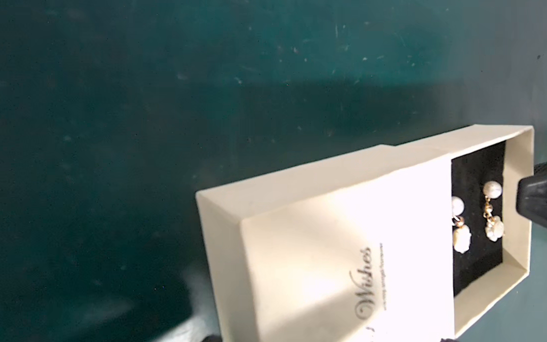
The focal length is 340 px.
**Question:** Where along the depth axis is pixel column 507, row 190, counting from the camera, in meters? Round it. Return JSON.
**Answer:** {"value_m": 0.16}

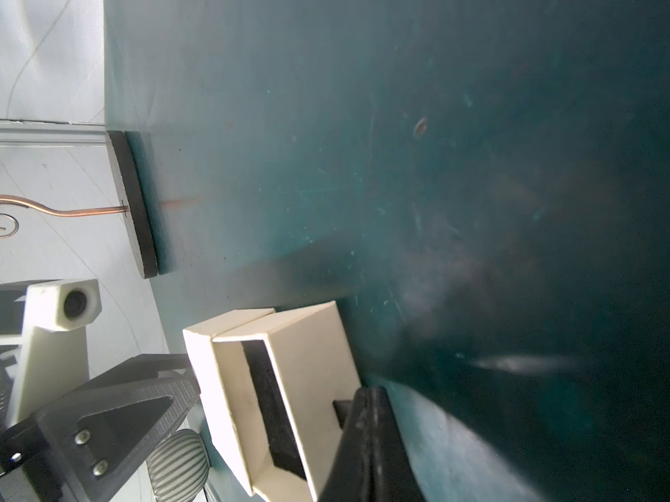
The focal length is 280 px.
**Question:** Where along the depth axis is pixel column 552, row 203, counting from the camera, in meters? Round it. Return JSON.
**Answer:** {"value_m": 0.06}

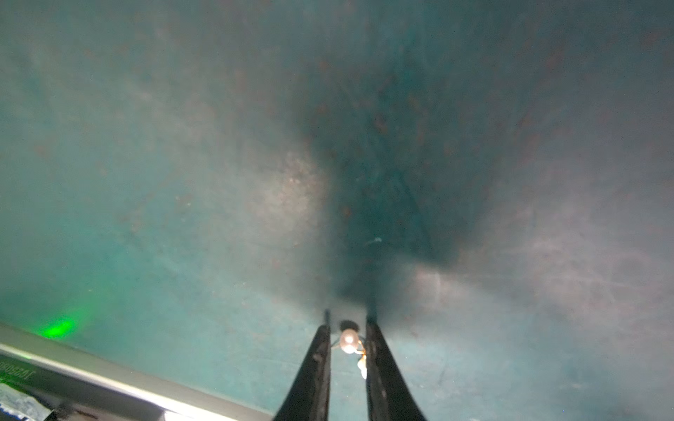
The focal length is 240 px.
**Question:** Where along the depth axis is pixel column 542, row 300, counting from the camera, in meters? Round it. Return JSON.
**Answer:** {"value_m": 0.08}

